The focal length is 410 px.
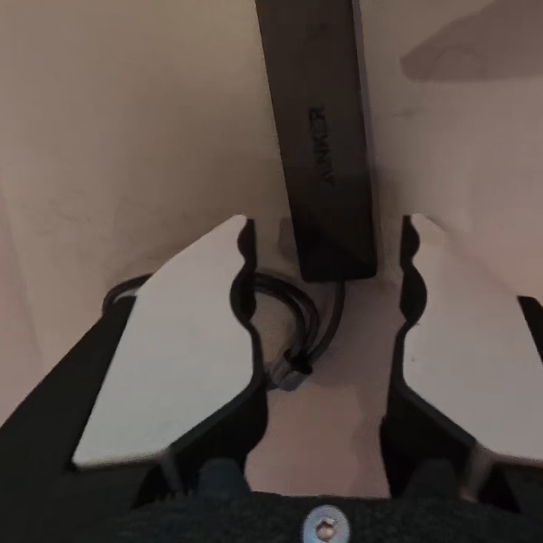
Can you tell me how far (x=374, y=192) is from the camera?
15.4 cm

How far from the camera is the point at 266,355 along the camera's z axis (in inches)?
7.71

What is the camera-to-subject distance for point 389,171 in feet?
0.492

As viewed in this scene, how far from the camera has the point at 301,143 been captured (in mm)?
145

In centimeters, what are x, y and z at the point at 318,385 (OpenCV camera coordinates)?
(2.5, 5.3, 19.5)

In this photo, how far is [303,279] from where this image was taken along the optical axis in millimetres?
165

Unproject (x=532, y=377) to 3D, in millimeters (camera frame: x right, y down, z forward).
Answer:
(47, 19, 68)

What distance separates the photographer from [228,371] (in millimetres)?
77

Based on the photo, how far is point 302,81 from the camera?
137 mm

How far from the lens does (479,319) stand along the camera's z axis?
0.080 metres

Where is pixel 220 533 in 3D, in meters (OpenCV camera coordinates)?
(-0.005, 0.031, 0.052)

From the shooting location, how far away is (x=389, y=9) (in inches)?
5.11
